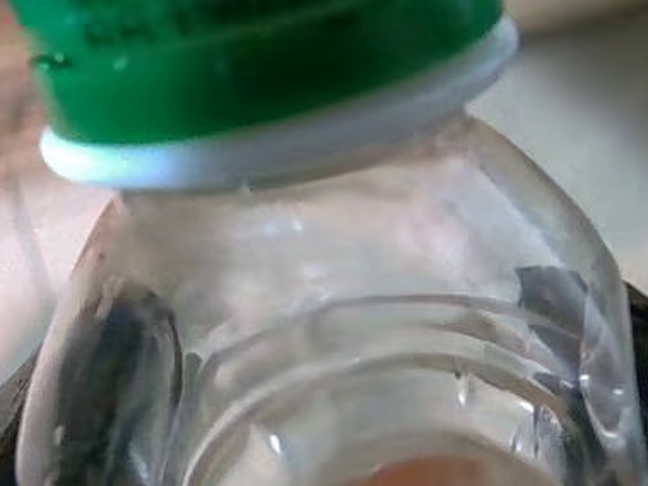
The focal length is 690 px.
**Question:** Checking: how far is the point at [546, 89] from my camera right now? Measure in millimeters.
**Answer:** I'd say 846 millimeters.

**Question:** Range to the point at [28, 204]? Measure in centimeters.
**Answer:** The depth is 71 centimeters.

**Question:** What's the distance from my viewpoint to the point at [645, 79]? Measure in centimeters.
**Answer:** Approximately 87 centimeters.

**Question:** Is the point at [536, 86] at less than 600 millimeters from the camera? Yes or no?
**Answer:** no

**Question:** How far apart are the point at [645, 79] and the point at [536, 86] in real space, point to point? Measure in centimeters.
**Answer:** I'd say 15 centimeters.

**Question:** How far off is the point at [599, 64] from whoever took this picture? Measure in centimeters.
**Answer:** The camera is 86 centimeters from the point at [599, 64].

